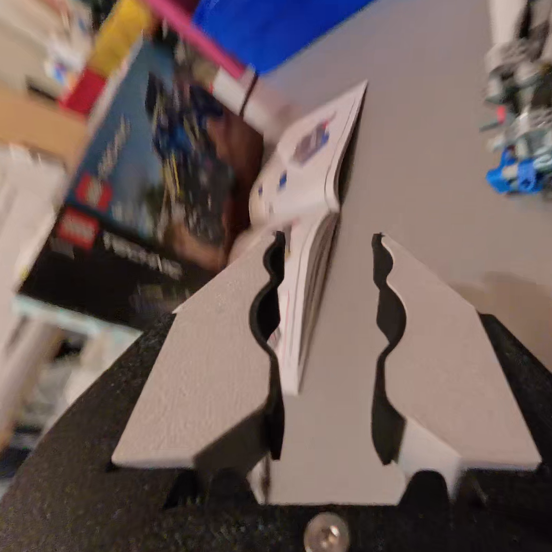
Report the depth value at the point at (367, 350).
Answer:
around 21cm
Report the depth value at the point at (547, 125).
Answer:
around 14cm
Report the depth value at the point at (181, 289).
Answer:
around 31cm
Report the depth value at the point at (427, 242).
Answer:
around 21cm
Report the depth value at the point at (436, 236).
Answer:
around 20cm
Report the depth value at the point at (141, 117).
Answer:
around 33cm
